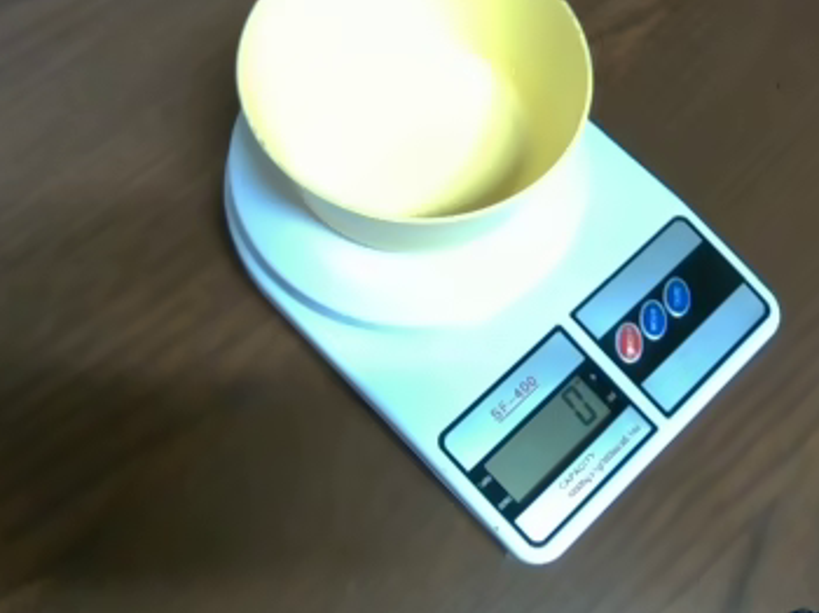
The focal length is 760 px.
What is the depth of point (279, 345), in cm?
31.0
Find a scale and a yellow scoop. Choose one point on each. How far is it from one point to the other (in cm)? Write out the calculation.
Scale: at (539, 345), depth ≈ 29.2 cm
Yellow scoop: at (413, 76), depth ≈ 29.7 cm
Difference in the image plane ≈ 11.6 cm
Depth difference = 29.7 − 29.2 = 0.5 cm
Straight-line distance = √(difference in the image plane² + depth difference²) = √(11.6² + 0.5²) = 11.6 cm
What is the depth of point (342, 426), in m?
0.301
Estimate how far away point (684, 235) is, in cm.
31.1
